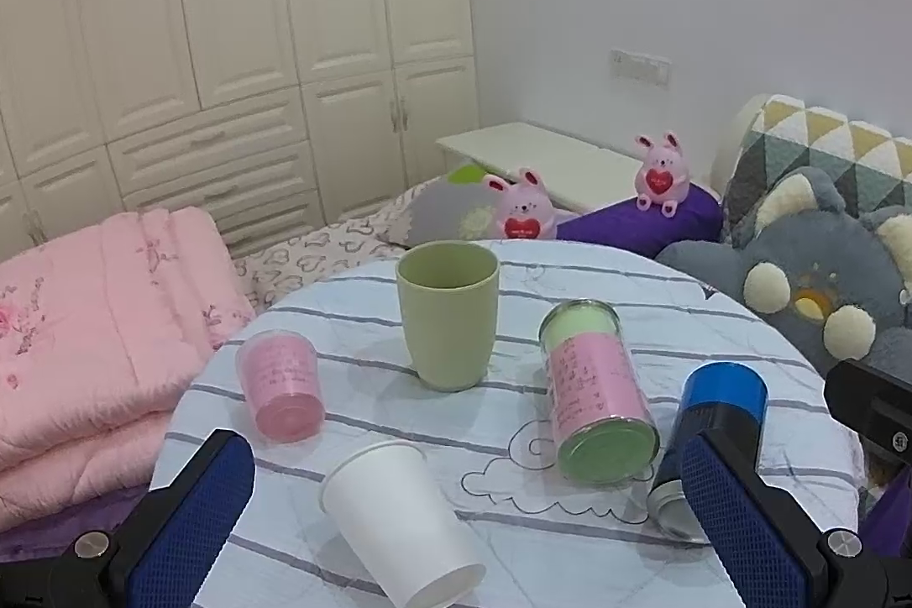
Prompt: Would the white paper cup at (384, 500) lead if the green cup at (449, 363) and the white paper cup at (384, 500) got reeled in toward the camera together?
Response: yes

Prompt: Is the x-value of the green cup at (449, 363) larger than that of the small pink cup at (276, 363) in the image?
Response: yes

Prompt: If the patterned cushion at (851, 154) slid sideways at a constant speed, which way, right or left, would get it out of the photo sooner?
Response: right

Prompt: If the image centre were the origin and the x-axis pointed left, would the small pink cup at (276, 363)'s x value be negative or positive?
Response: positive

